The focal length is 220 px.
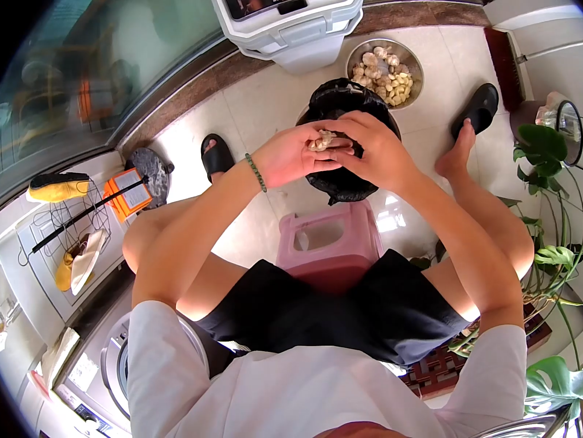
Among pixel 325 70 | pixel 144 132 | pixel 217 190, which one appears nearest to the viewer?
pixel 217 190

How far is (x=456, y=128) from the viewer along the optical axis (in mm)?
547

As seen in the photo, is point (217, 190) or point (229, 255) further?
point (229, 255)

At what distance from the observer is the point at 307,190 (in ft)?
2.529

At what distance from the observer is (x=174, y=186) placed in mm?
858

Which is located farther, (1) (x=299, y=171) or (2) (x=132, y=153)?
(2) (x=132, y=153)

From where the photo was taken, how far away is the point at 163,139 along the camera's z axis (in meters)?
0.772

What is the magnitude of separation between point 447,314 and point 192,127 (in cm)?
93.3

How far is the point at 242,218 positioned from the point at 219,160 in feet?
0.802

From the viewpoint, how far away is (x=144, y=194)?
80.4cm

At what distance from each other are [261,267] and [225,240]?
505mm

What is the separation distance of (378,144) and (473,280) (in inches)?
9.25

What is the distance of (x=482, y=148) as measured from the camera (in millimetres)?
578

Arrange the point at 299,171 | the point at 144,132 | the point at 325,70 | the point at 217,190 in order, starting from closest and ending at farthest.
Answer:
the point at 217,190
the point at 299,171
the point at 325,70
the point at 144,132

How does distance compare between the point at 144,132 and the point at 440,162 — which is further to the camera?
the point at 144,132

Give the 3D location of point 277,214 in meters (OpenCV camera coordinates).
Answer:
(-0.051, -0.016, 0.820)

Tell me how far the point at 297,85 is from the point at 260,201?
1.387ft

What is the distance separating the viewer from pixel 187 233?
0.961 feet

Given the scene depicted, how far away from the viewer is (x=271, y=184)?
1.062 feet

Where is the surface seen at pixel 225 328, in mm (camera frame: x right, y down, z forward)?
(-130, 204, 376)

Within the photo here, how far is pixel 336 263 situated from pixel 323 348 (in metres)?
0.236

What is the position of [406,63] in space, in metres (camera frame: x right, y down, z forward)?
(0.344, -0.496, 0.507)

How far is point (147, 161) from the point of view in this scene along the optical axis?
780 mm
